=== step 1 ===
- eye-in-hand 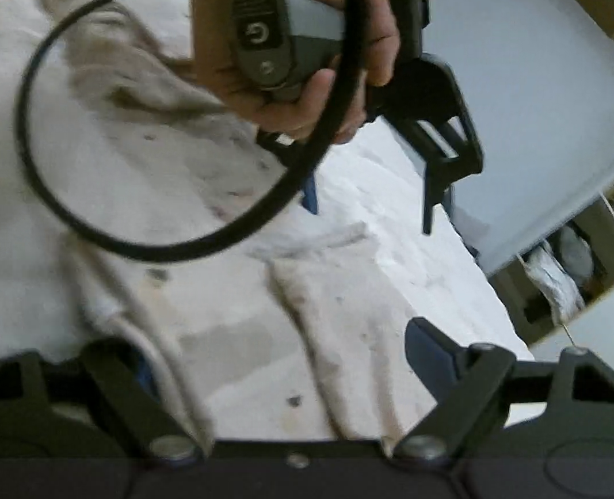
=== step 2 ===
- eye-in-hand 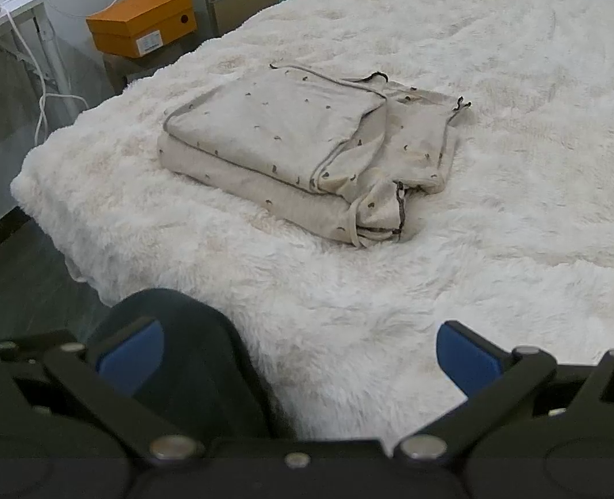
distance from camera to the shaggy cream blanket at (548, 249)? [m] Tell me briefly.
Close to 0.4 m.
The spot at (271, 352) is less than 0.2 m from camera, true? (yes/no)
No.
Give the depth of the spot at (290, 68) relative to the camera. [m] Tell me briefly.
Roughly 0.6 m from the viewpoint.
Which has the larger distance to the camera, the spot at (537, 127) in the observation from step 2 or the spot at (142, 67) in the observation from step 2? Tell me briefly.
The spot at (142, 67) in the observation from step 2, it's more distant.
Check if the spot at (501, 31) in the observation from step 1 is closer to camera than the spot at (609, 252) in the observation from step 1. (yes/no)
No.
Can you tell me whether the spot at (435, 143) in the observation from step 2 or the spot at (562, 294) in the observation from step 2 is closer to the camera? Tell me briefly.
The spot at (562, 294) in the observation from step 2 is nearer the lens.
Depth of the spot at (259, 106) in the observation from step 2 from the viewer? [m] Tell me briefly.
It's roughly 0.5 m from the lens.
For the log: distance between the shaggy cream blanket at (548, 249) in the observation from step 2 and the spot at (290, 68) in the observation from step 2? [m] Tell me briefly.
Close to 0.4 m.
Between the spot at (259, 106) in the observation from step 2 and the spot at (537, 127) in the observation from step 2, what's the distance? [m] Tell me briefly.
roughly 0.4 m
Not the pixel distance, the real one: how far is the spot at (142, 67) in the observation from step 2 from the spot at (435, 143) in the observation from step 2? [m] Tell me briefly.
About 1.1 m apart.
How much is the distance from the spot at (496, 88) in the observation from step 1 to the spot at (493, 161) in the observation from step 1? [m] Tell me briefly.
The distance is about 0.5 m.
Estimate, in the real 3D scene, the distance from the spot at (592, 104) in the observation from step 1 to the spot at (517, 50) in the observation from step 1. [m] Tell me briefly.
It's about 0.6 m.
